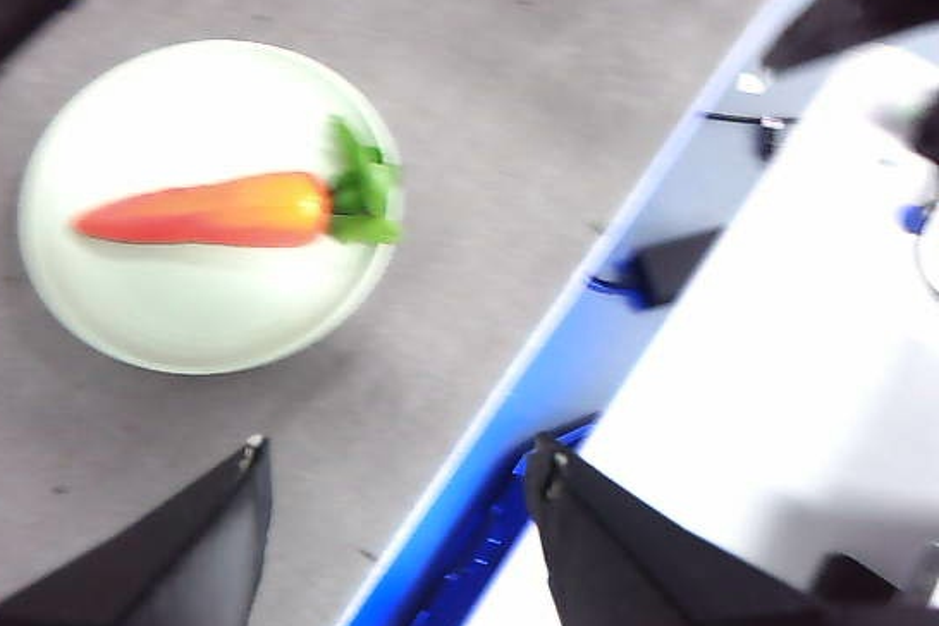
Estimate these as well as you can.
(1) remaining gripper advance to the plate at column 167, row 312? Roughly is fine. Answer in a sentence.
Solution: In the gripper's forward direction, the gap from the tips to the plate at column 167, row 312 measures 28 centimeters.
(2) left or right for the plate at column 167, row 312
Answer in a sentence.
Solution: The side of the gripper that the plate at column 167, row 312 is on is the left.
